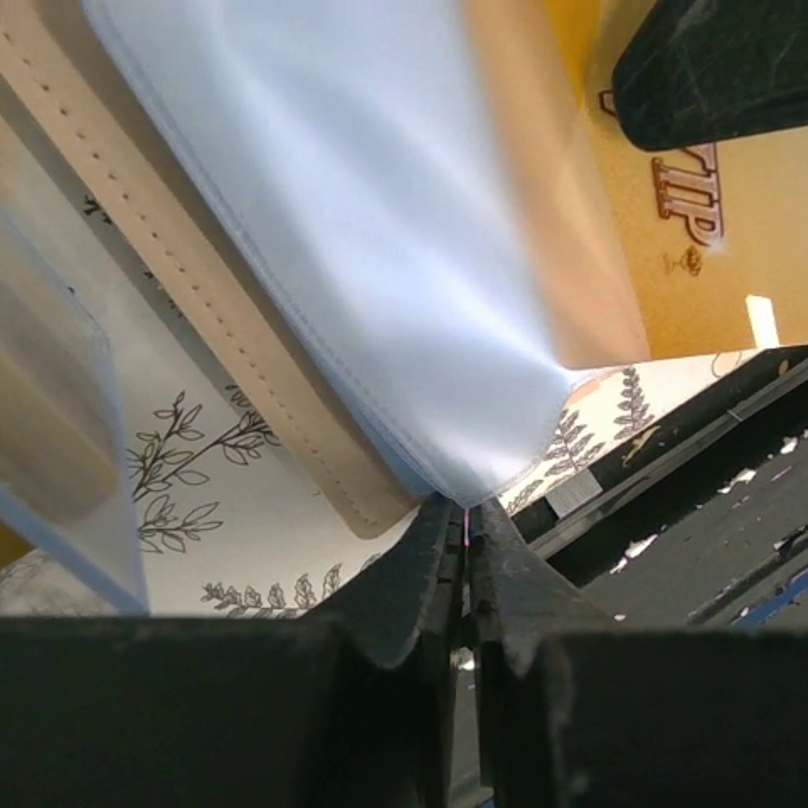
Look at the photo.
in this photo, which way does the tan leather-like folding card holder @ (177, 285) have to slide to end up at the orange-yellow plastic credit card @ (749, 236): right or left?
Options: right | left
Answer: right
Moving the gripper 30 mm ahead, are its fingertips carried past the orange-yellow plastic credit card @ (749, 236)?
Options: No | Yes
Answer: Yes
